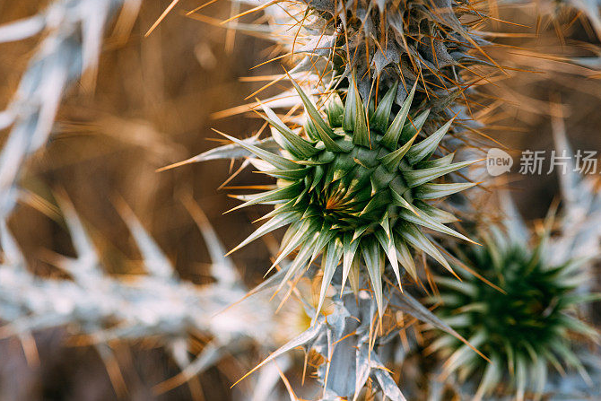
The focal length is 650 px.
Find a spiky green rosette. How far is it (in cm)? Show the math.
Pixel: (356, 189)
Edges: (247, 196), (473, 184)
Size in pixels = sqrt((473 - 247)^2 + (196 - 184)^2) = 226 px
Actual size ≈ 4.8 cm
Distance from the camera = focal length * actual size / size in pixels = 650 * 4.8 / 226 = 13.8 cm
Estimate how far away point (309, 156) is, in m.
0.140
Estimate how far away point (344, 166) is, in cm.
13.6
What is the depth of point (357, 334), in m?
0.157
